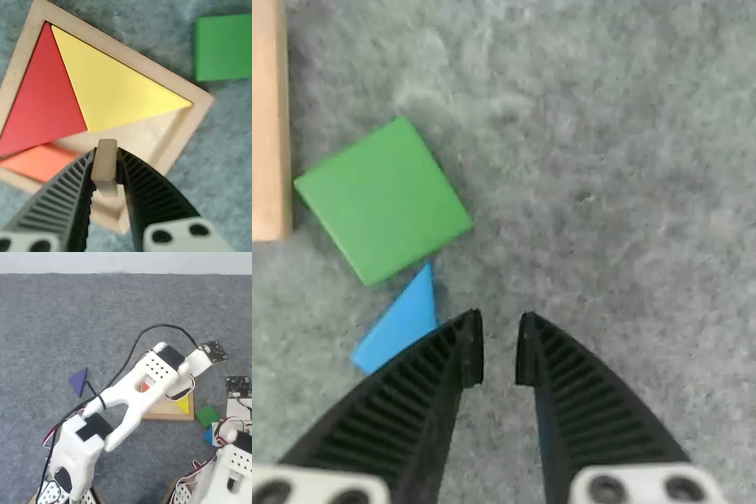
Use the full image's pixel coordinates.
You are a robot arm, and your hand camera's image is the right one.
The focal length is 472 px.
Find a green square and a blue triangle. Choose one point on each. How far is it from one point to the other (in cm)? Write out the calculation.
Green square: at (383, 199), depth ≈ 13.1 cm
Blue triangle: at (400, 320), depth ≈ 13.3 cm
Offset across the image ≈ 3.4 cm
Depth offset = 13.3 - 13.1 = 0.2 cm
Distance = √(offset across the image² + depth offset²) = √(3.4² + 0.2²) = 3.4 cm
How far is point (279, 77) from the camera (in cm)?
12.7
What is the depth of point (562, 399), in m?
0.10
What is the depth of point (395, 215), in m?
0.13
